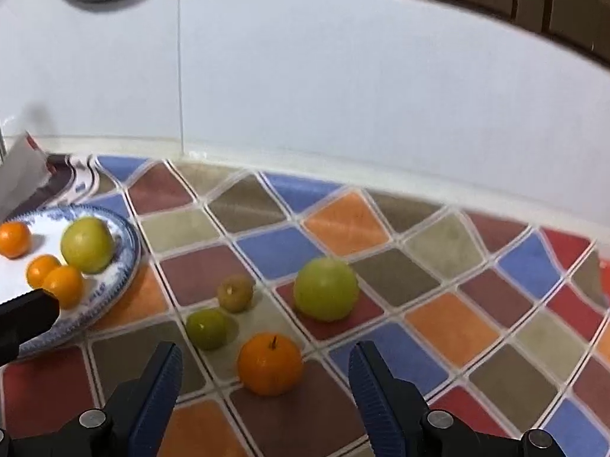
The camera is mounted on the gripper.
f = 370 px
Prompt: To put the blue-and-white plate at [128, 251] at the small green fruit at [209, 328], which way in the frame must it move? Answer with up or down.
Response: Down.

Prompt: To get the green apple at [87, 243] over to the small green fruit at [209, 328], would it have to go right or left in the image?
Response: Right.

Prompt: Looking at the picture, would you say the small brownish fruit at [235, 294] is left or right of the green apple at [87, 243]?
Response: Right.

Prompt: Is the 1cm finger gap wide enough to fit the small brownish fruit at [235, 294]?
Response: No.

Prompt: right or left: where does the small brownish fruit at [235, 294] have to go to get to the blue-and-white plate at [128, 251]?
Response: Left.

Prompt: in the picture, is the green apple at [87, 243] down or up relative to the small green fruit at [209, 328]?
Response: Up.

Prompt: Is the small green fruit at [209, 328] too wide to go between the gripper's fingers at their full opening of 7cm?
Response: No.

